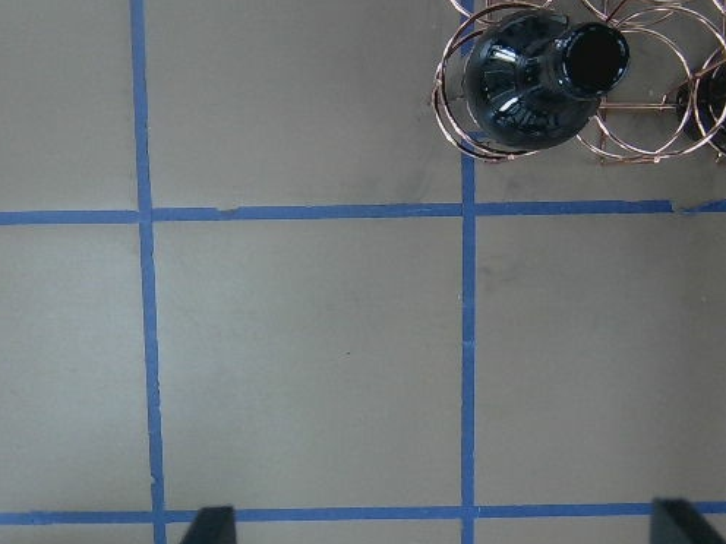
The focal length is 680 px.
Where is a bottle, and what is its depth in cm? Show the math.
Pixel: (533, 103)
Edge pixels: (506, 145), (568, 20)
Span in the image = √((568 - 506)² + (145 - 20)²) = 140 px
Physical span ≈ 6.9 cm
Depth = focal length × physical span / span in the image = 680 × 6.9 / 140 = 33.5 cm
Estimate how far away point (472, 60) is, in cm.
35.3
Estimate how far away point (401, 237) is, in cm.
51.7
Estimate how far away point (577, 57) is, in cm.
25.5
